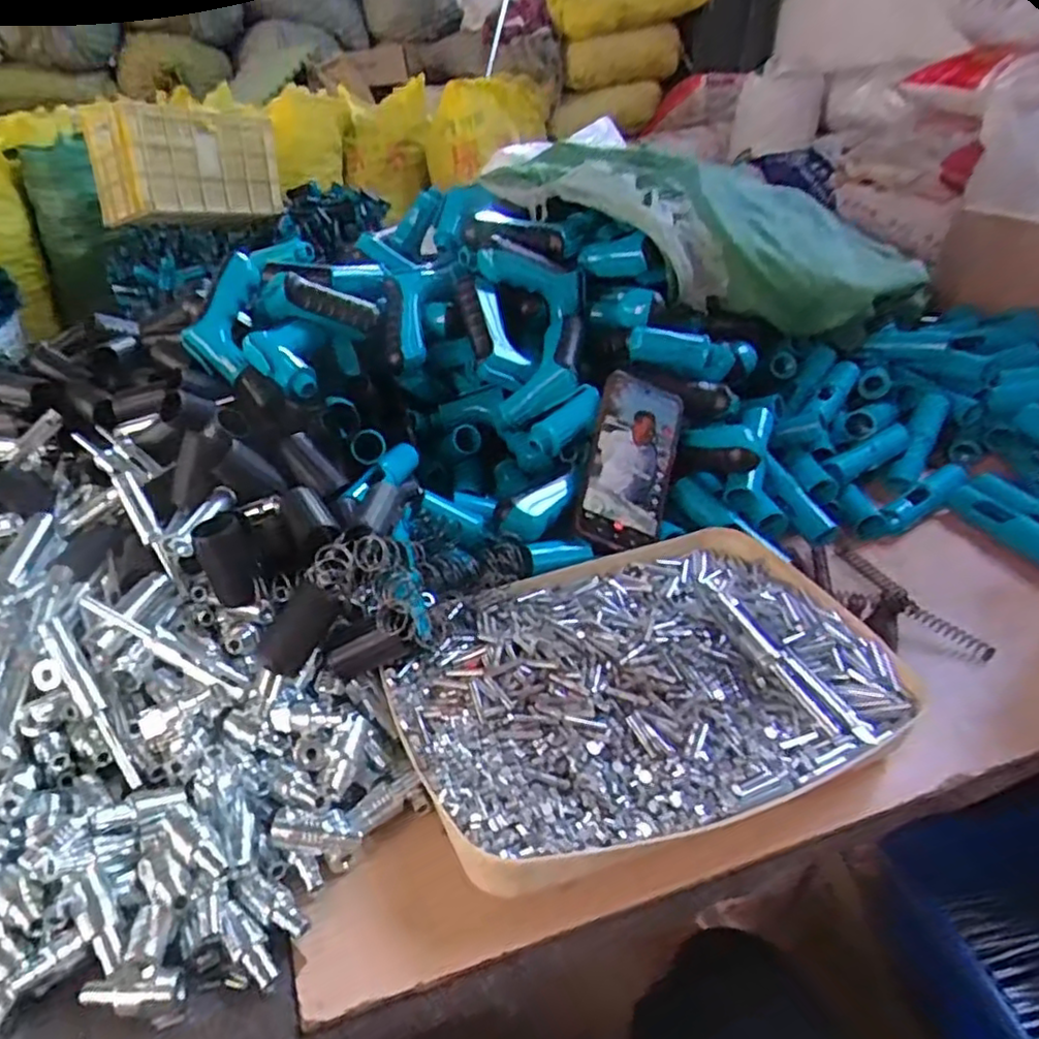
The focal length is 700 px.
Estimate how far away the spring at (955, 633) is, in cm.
56.4
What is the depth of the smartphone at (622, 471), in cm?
62.7
